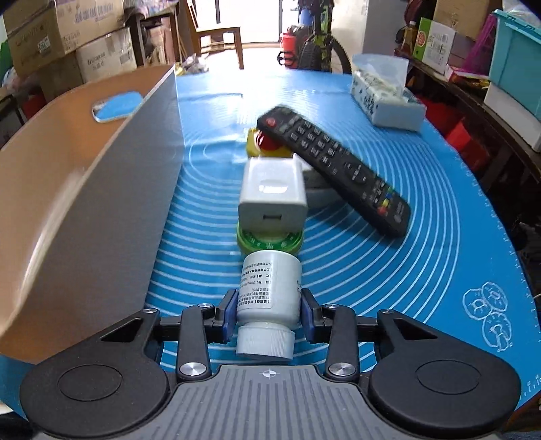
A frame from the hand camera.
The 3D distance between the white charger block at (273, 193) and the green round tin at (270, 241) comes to 3.3 cm.
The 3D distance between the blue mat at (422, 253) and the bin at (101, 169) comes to 25.2 cm.
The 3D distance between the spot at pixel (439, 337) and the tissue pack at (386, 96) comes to 35.9 cm.
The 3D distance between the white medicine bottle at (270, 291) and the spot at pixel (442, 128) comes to 109.1 cm.
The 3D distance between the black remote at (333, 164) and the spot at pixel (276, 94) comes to 27.7 cm.
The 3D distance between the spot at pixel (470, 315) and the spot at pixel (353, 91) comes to 40.5 cm.
